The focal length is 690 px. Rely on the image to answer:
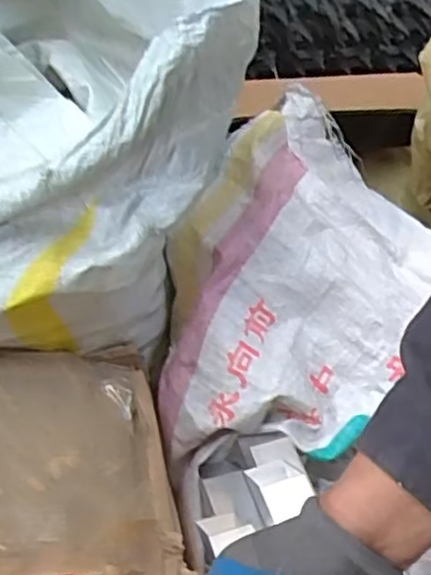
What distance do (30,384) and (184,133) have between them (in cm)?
31.4

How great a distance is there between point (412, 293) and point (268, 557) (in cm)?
59.6

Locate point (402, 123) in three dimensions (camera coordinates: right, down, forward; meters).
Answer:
(0.359, -0.305, 1.350)

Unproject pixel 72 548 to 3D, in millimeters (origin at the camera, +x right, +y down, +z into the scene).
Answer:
(-140, 256, 658)

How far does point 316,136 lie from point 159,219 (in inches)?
15.00

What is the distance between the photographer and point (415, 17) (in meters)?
2.211

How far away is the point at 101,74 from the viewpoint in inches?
32.51

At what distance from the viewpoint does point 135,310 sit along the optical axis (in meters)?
0.833

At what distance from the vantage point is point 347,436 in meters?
0.823

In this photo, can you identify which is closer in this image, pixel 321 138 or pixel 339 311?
pixel 339 311

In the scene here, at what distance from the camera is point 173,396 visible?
84.4 cm

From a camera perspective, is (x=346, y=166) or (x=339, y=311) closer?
(x=339, y=311)

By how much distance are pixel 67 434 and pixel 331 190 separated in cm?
48.0

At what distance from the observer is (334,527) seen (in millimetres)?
355

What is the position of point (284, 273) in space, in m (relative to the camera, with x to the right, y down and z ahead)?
(0.085, -0.014, 0.844)

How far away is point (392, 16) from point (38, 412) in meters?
1.867

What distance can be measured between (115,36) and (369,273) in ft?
1.391

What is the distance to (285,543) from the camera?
1.198 feet

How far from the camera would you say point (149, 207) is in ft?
2.299

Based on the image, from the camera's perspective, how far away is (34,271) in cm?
67.2
